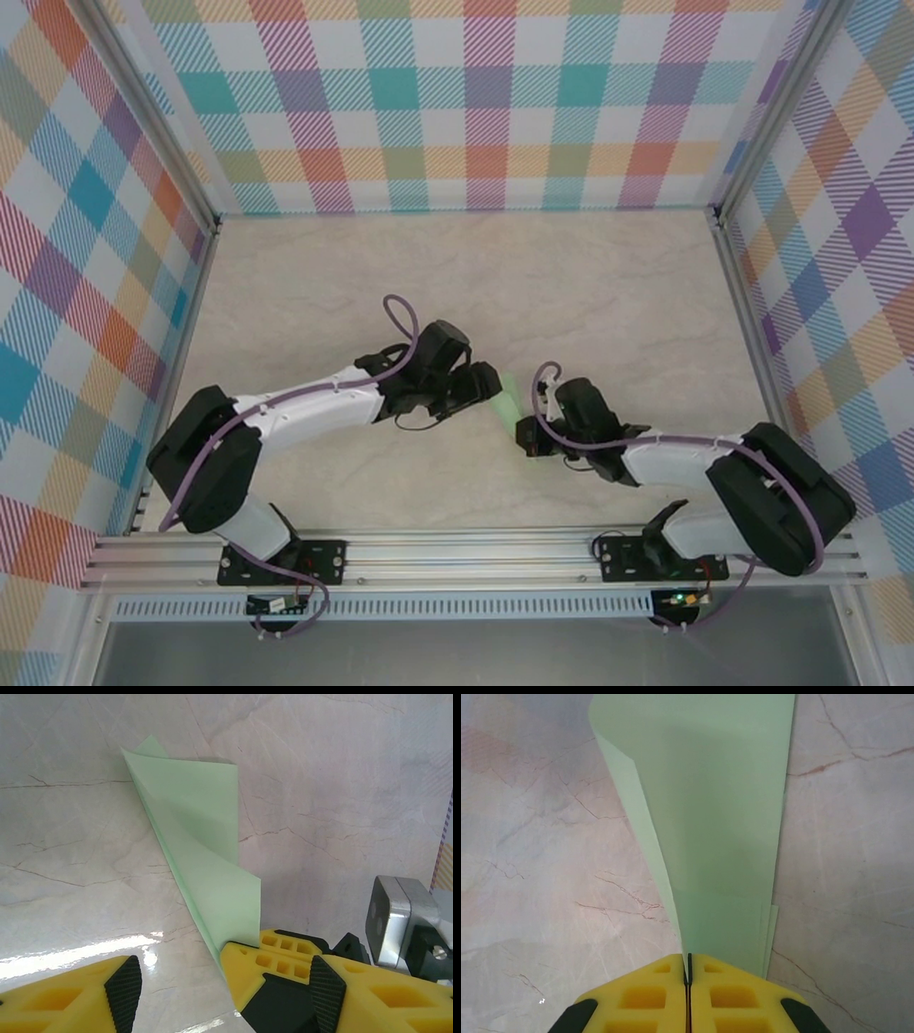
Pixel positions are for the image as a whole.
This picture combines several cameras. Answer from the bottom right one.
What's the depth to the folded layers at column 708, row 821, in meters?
The camera is 0.111 m from the folded layers at column 708, row 821.
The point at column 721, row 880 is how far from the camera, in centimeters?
The camera is 10.5 cm from the point at column 721, row 880.
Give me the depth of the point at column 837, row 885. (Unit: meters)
Around 0.083 m.
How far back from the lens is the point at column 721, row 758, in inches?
Somewhere near 4.3 in.
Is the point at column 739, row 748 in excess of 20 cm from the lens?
no
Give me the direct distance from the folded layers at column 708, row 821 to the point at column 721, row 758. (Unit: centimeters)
Somewhere around 2.5 cm.
